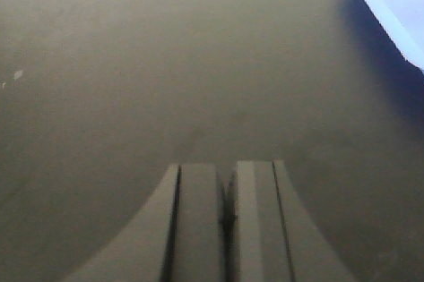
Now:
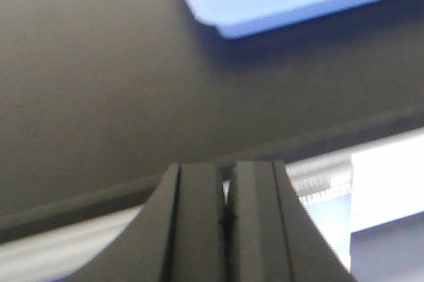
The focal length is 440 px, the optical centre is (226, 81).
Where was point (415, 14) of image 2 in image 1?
out of view
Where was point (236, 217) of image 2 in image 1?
on the gripper
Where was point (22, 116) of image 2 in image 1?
[171, 157]
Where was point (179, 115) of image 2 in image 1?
[384, 202]
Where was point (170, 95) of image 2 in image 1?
[364, 164]
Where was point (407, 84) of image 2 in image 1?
out of view
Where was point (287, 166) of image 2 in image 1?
out of view
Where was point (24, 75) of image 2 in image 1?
[171, 97]
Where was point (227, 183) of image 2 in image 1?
out of view
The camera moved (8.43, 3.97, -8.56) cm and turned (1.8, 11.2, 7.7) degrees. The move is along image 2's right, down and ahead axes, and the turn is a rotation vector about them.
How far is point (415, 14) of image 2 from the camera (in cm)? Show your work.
In image 1: out of view, so can't triangulate
Depth ≈ 42.1 cm
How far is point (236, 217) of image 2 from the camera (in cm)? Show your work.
In image 1: it moves with the camera, so can't triangulate
Depth ≈ 9.0 cm
